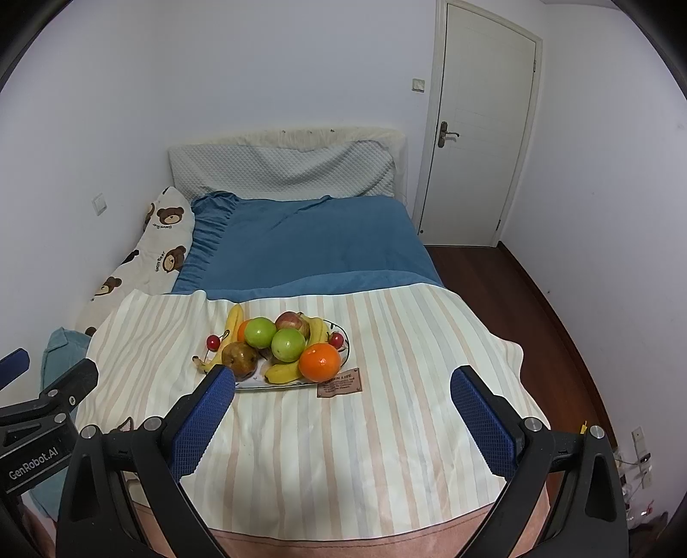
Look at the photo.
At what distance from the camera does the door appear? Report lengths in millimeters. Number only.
1378
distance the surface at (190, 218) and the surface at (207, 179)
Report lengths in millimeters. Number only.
340
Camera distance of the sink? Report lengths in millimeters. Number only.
no sink in this image
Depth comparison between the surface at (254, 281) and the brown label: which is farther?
surface at (254, 281)
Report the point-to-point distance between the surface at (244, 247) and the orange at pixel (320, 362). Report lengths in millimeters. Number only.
945
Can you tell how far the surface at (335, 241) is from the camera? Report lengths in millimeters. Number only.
1210
